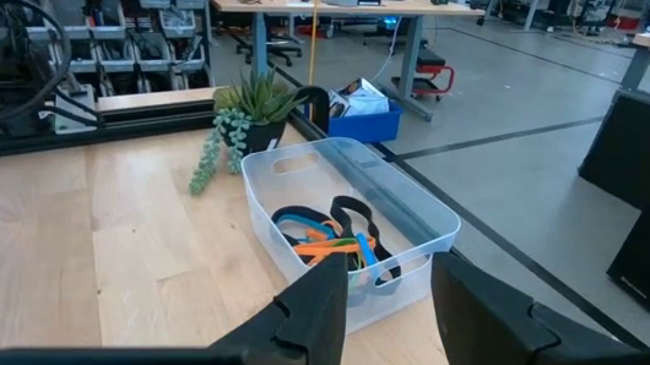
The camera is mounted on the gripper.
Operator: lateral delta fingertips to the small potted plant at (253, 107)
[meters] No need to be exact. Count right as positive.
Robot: -0.14
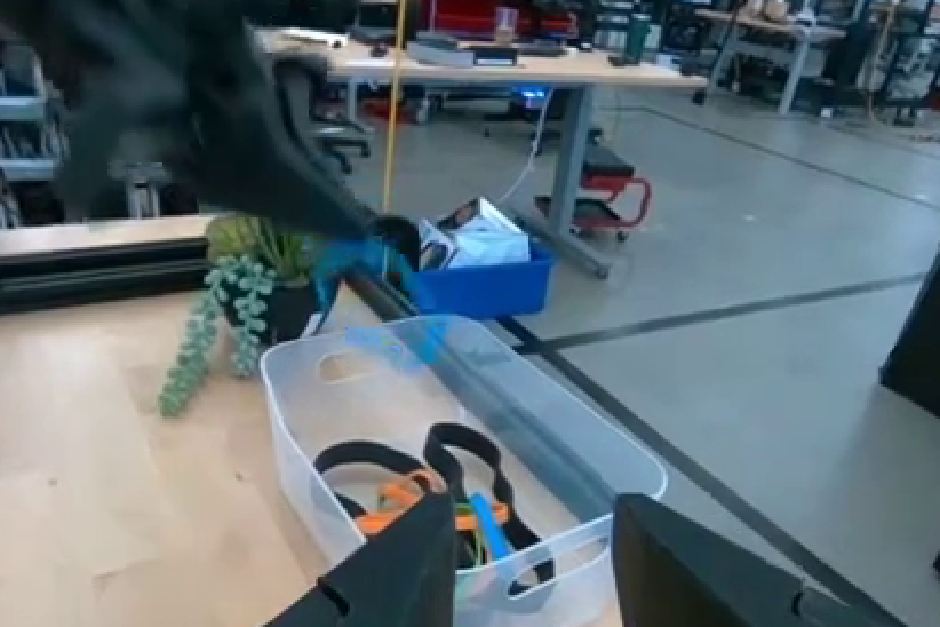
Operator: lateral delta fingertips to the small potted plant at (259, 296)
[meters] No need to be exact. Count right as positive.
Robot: -0.15
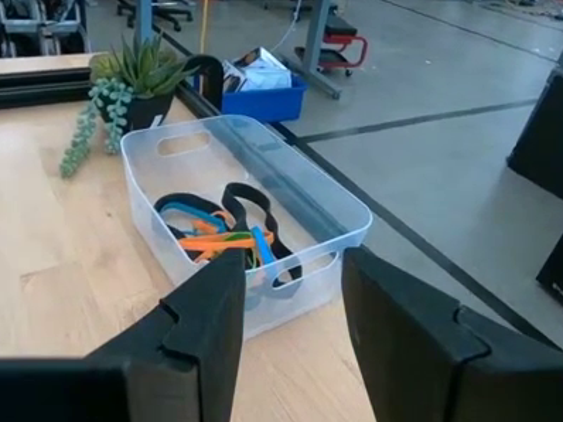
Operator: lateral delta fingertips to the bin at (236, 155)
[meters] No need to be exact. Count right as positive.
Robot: -0.02
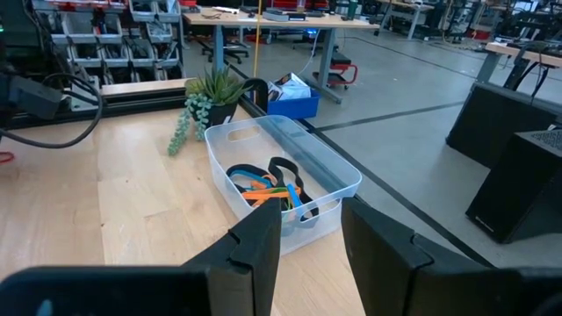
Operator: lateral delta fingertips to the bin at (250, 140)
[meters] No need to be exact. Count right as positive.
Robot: -0.06
